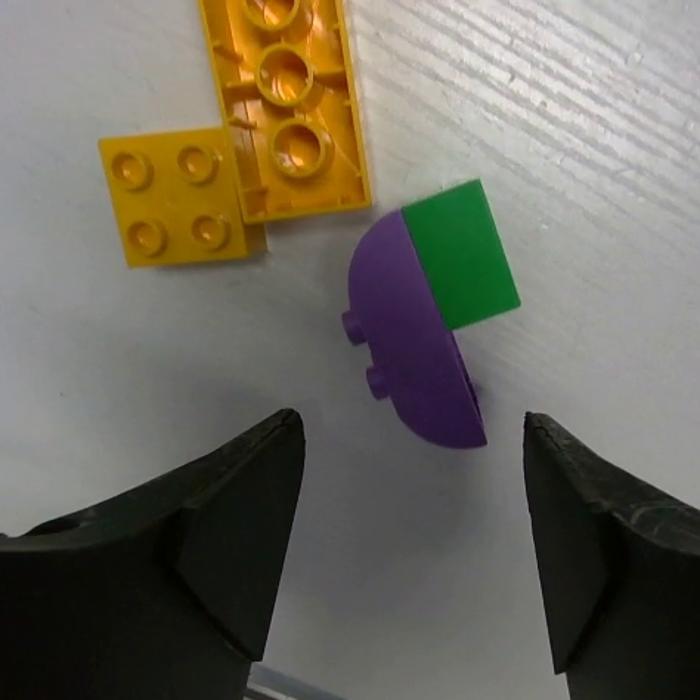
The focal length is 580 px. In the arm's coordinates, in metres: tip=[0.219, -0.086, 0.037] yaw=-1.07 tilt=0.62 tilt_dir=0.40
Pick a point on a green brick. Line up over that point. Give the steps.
Green brick: at (451, 225)
Going straight down, the gripper lands at: (411, 425)
Error right in the picture: about 0.009 m
Error up in the picture: about 0.051 m
Picture right, in the arm's axes = (cos(yaw), sin(yaw)) = (cos(-1.07), sin(-1.07)) = (0.480, -0.877)
Picture up, in the arm's axes = (-sin(yaw), cos(yaw)) = (0.877, 0.480)
Move = error right * picture right + error up * picture up = 0.009 * (0.480, -0.877) + 0.051 * (0.877, 0.480) = (0.049, 0.017) m
Goal = tip + move = (0.219, -0.086) + (0.049, 0.017) = (0.268, -0.069) m
Distance to move = sqrt(0.049^2 + 0.017^2) = 0.052 m
Lined up to begin with (within 0.02 m)? 0.052 >= 0.02, so no
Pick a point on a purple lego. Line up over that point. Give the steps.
Purple lego: at (418, 369)
Going straight down, the gripper lands at: (411, 425)
Error right in the picture: about 0.001 m
Error up in the picture: about 0.015 m
Picture right, in the arm's axes = (cos(yaw), sin(yaw)) = (cos(-1.07), sin(-1.07)) = (0.480, -0.877)
Picture up, in the arm's axes = (-sin(yaw), cos(yaw)) = (0.877, 0.480)
Move = error right * picture right + error up * picture up = 0.001 * (0.480, -0.877) + 0.015 * (0.877, 0.480) = (0.014, 0.006) m
Goal = tip + move = (0.219, -0.086) + (0.014, 0.006) = (0.233, -0.080) m
Distance to move = sqrt(0.014^2 + 0.006^2) = 0.015 m
Lined up to begin with (within 0.02 m)? 0.015 < 0.02, so yes
